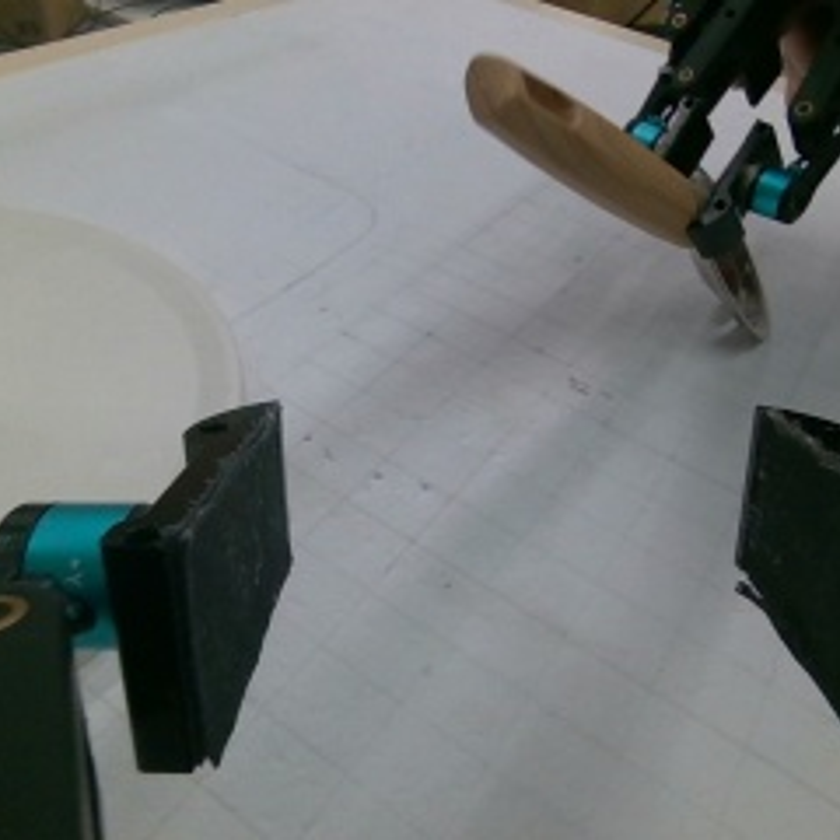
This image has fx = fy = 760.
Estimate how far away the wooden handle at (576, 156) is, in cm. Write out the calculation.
Real size ≈ 1.8 cm
Edge pixels: (560, 181), (601, 120)
Size in pixels = √((601 − 560)² + (181 − 120)²) = 73 px
Depth = focal length × real size / size in pixels = 760 × 1.8 / 73 = 18.7 cm
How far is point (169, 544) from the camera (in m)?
0.069
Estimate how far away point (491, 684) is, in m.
0.178
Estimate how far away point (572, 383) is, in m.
0.264
